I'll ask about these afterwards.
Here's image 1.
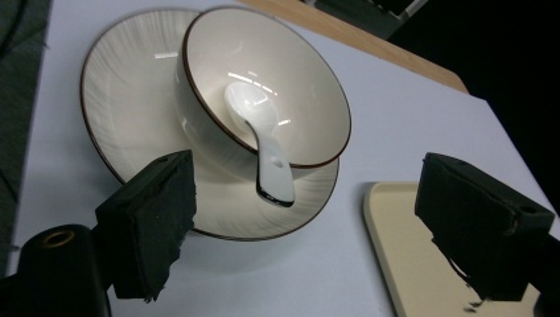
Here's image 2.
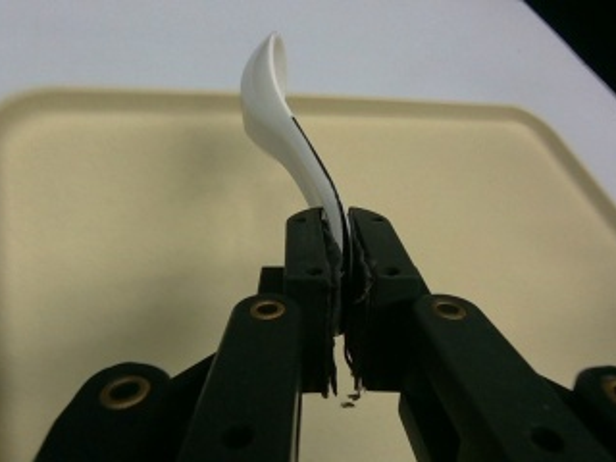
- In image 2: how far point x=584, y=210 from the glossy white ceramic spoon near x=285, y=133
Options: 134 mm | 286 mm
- 286 mm
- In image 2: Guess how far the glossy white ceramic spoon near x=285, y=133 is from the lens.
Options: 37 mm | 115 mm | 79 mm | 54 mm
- 115 mm
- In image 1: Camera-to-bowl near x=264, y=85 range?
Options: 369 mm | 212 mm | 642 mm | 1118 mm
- 212 mm
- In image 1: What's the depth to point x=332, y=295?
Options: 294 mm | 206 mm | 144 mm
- 206 mm
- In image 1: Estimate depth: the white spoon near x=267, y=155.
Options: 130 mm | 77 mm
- 130 mm
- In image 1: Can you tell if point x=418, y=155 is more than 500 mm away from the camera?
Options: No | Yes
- No
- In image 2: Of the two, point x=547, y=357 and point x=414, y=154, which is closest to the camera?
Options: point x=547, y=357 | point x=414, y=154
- point x=547, y=357
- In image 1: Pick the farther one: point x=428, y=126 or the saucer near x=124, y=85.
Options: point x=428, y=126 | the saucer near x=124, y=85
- point x=428, y=126
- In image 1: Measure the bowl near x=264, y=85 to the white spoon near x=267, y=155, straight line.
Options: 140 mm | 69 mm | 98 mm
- 98 mm
